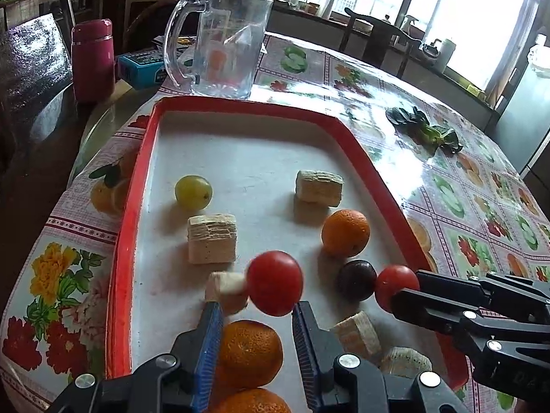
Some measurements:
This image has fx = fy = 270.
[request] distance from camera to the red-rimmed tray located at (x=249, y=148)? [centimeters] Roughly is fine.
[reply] 26
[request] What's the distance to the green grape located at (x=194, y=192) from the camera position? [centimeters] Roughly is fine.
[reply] 18
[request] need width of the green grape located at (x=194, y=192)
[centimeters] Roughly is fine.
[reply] 3
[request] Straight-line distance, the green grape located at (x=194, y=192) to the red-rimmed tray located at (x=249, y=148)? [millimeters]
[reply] 101
